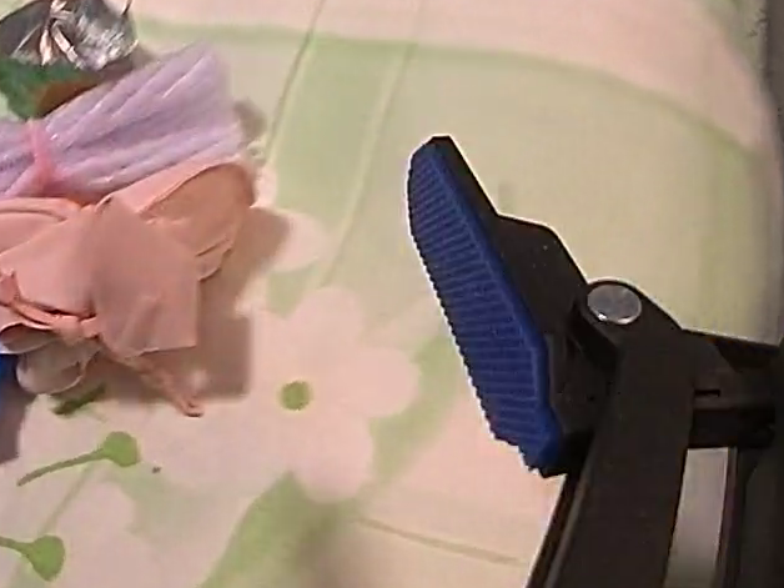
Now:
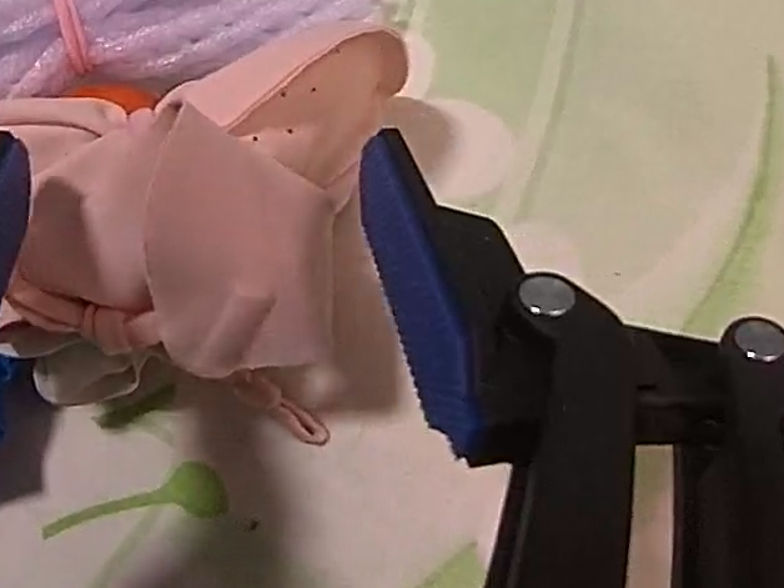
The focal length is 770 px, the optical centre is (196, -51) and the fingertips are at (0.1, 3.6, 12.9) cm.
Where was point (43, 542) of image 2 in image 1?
[17, 490]
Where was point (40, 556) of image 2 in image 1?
[16, 499]
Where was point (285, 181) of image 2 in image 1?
[171, 244]
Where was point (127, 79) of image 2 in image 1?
[78, 189]
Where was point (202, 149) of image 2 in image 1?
[123, 223]
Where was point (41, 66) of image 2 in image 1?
[22, 180]
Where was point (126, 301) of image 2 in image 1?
[79, 309]
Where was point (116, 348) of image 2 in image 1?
[73, 341]
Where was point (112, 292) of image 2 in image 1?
[71, 304]
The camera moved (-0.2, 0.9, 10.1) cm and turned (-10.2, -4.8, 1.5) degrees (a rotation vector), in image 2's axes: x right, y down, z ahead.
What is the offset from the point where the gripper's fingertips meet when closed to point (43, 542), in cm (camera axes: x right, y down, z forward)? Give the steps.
Same point in image 1: (17, 490)
Lens distortion: significant, but it mostly cancels in the depth
With the camera's turn undone = (17, 490) rotated by (10.2, 4.8, -1.5) degrees = (109, 304)
Disparity in y = 304 - 542 = -238 px
Pixels from centre = 304 - (-51) = 355 px
Depth = (focal length · move down - pixels from centre · move ahead) / disparity = (770 · 0.9 - 355 · 10.1) / (-238) = (693 - 3585.5) / (-238) = -2892.5 / (-238) = 12.2 cm
Right of the camera ≈ -3.2 cm
Down from the camera ≈ 12.3 cm
From the fingertips = (right, down, depth) - fingertips = (-3.2, 12.3, 12.2) - (0.1, 3.6, 12.9) = (-3.3, 8.7, -0.7) cm
Would the fingertips close on that exact spot? no
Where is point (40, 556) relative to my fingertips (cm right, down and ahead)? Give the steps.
Same point in image 1: (16, 499)
Lens distortion: significant, but it mostly cancels in the depth
With the camera's turn undone = (16, 499) rotated by (10.2, 4.8, -1.5) degrees = (108, 311)
Disparity in y = 311 - 556 = -245 px
Pixels from centre = 311 - (-51) = 362 px
Depth = (focal length · move down - pixels from centre · move ahead) / disparity = (770 · 0.9 - 362 · 10.1) / (-245) = (693 - 3656.2) / (-245) = -2963.2 / (-245) = 12.1 cm
Right of the camera ≈ -3.3 cm
Down from the camera ≈ 12.7 cm
From the fingertips = (right, down, depth) - fingertips = (-3.3, 12.7, 12.1) - (0.1, 3.6, 12.9) = (-3.4, 9.1, -0.8) cm
Would the fingertips close on that exact spot? no
